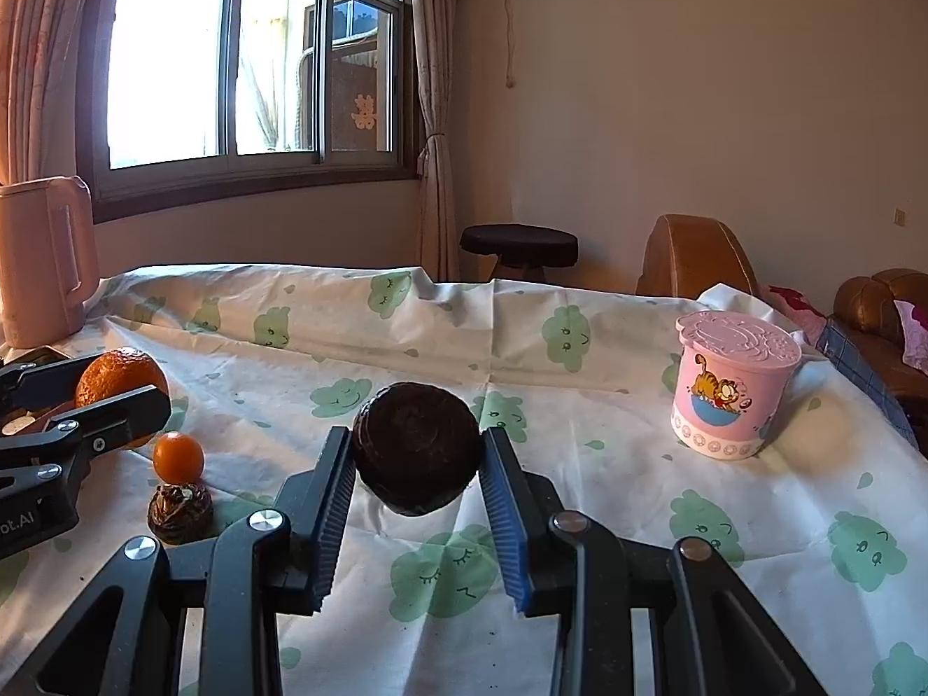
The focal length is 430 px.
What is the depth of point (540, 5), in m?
1.928
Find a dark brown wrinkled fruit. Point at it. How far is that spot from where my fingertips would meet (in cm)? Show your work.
Where the fingertips would meet: pixel (417, 445), depth ≈ 12.9 cm
Dark brown wrinkled fruit: pixel (418, 443), depth ≈ 11.1 cm
Forward = object depth - fingertip depth = 11.1 - 12.9 = -1.8 cm
Right of the fingertips ≈ 0.0 cm
Down from the fingertips ≈ -0.6 cm
Total distance = sqrt(forward^2 + right^2 + down^2) = sqrt((-1.8)^2 + 0.0^2 + (-0.6)^2) = 1.9 cm
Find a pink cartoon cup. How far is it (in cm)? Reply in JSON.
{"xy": [737, 361], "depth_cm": 21.7}
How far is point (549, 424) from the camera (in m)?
0.299
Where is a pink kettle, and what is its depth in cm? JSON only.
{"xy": [57, 272], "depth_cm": 41.5}
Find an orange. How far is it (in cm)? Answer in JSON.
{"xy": [122, 370], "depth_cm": 14.6}
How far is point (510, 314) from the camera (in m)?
0.388
